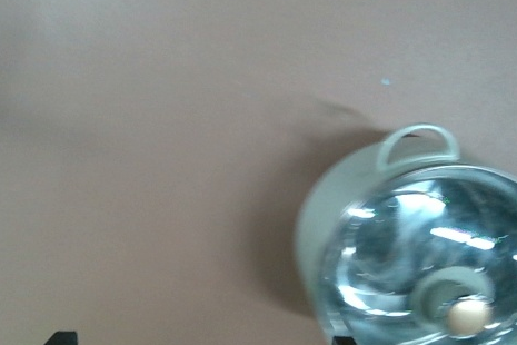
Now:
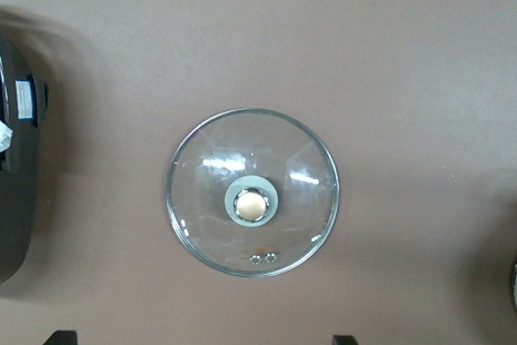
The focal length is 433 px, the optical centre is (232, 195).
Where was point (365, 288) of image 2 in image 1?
[141, 214]
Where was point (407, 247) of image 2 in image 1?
[191, 173]
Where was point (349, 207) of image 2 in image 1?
[127, 116]
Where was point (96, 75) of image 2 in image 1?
out of view
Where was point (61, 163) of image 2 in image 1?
out of view
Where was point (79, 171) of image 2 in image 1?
out of view
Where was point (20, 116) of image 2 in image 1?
out of view
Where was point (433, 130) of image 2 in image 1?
[227, 36]
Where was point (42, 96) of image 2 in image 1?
out of view
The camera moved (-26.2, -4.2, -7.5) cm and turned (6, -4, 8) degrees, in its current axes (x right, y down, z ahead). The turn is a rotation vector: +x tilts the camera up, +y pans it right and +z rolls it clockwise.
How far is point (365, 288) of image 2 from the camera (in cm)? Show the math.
Same point in image 1: (141, 214)
Lens distortion: small
Corrected for the turn = (141, 214) rotated by (-6, 4, -8) degrees = (178, 270)
Shift in x = 178 - 365 = -187 px
Pixels from centre = 178 - 232 = -54 px
Depth = (focal length * move right - pixels from centre * move ahead) / shift = (433 * (-26.2) - (-54) * (-7.5)) / (-187) = (-11344.6 - 405) / (-187) = -11749.6 / (-187) = 62.8 cm
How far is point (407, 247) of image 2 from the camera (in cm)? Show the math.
Same point in image 1: (191, 173)
Lens distortion: small
Corrected for the turn = (191, 173) rotated by (-6, 4, -8) degrees = (222, 222)
Shift in x = 222 - 407 = -185 px
Pixels from centre = 222 - 232 = -10 px
Depth = (focal length * move right - pixels from centre * move ahead) / shift = (433 * (-26.2) - (-10) * (-7.5)) / (-185) = (-11344.6 - 75) / (-185) = -11419.6 / (-185) = 61.7 cm
